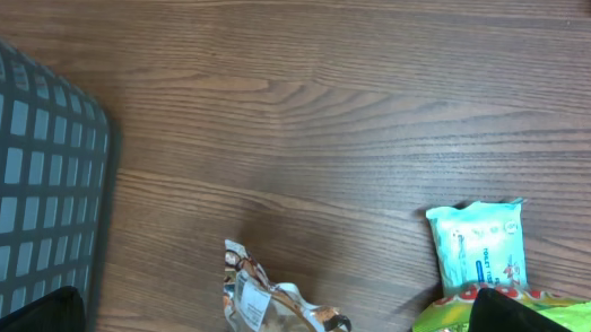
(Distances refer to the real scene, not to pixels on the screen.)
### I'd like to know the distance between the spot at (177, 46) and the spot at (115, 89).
~91 millimeters

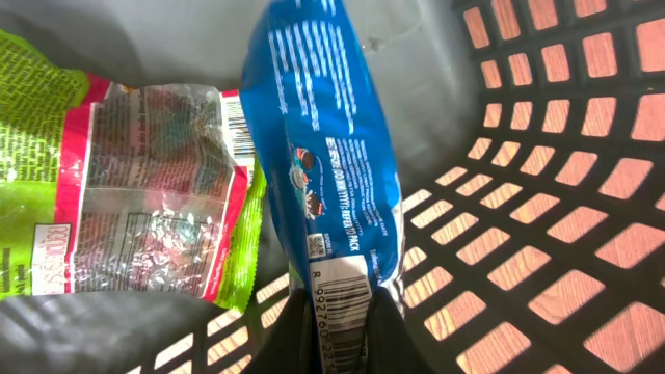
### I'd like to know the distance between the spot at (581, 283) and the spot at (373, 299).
~106 millimeters

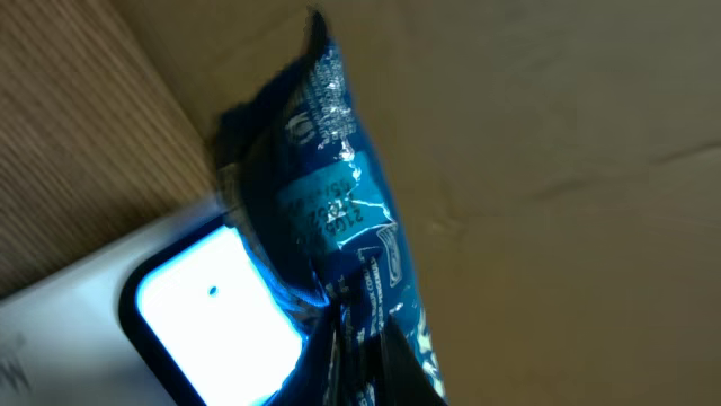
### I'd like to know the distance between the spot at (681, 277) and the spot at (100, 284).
~271 millimeters

